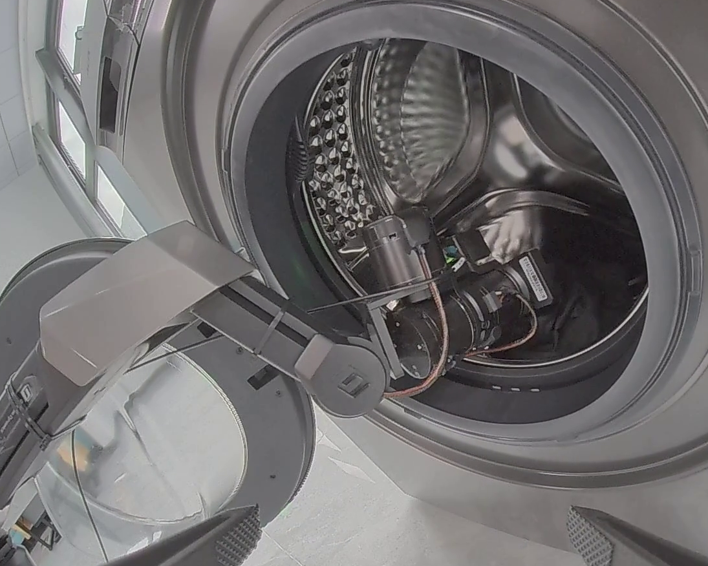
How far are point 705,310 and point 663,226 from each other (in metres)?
0.044

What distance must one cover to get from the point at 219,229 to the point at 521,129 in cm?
34.7

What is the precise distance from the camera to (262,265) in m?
0.317

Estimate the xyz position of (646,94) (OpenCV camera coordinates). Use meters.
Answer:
(0.091, -0.067, 0.079)

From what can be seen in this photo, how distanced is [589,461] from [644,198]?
0.212 meters

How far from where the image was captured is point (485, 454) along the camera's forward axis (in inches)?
11.30

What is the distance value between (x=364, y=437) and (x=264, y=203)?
34.0 centimetres

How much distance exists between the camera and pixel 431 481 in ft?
1.307

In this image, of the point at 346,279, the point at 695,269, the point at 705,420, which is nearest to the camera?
the point at 695,269

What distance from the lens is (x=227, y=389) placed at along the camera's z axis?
0.353 m

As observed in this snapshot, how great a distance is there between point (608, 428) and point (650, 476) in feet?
0.184

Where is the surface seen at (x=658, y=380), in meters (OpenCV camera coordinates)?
(0.156, 0.045, 0.125)

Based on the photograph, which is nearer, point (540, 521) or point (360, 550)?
point (540, 521)

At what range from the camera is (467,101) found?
378mm

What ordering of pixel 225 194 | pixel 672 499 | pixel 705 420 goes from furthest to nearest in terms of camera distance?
pixel 225 194
pixel 672 499
pixel 705 420

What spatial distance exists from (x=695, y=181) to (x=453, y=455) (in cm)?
32.9

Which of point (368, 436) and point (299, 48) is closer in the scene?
point (299, 48)

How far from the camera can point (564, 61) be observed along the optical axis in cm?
9.0

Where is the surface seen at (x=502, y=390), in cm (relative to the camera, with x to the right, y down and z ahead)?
(13.9, 10.0, 28.6)

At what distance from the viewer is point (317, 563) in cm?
45.7

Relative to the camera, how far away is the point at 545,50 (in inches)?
3.61

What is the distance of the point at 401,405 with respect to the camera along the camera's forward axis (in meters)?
0.321

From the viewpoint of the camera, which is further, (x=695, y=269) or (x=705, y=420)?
(x=705, y=420)
